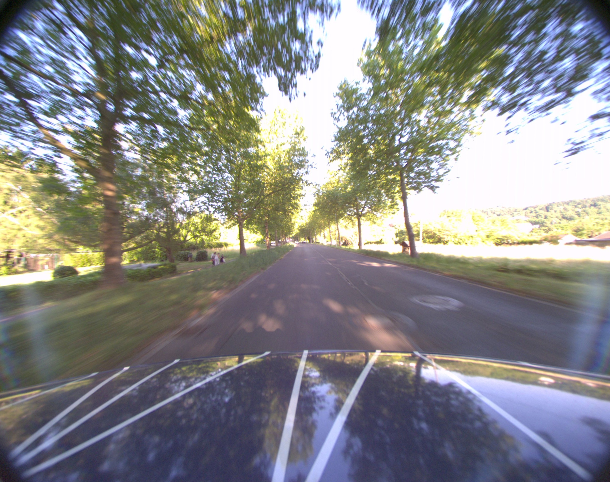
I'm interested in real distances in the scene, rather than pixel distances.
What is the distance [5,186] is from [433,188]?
28.1 metres

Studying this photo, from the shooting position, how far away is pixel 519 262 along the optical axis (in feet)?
54.5

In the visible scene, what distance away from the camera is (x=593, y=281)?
1073 cm

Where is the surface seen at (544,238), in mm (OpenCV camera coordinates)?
(42299, -965, 38085)

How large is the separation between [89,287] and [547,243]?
6095cm

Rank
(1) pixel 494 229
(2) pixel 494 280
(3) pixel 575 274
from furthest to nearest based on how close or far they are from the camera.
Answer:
1. (1) pixel 494 229
2. (3) pixel 575 274
3. (2) pixel 494 280

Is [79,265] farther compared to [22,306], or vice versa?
[79,265]

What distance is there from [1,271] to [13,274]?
36.8 inches

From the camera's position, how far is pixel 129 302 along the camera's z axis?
549cm

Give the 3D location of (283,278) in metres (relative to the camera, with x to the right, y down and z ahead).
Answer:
(-1.00, 1.55, 9.43)

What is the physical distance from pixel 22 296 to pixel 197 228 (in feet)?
66.6

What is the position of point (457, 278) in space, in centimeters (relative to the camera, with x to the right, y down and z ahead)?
(540, 126, 762)

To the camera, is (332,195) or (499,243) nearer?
(332,195)

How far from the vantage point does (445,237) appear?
49.0m

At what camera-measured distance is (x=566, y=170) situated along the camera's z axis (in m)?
6.08

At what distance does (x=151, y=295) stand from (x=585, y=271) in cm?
2004

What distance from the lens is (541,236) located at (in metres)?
38.5

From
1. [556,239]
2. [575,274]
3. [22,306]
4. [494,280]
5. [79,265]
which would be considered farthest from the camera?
[556,239]

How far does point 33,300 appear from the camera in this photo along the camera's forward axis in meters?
9.18

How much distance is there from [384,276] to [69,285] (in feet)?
48.8

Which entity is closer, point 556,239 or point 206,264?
point 206,264

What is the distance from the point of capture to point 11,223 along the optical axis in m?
15.5

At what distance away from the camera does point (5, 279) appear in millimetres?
17963
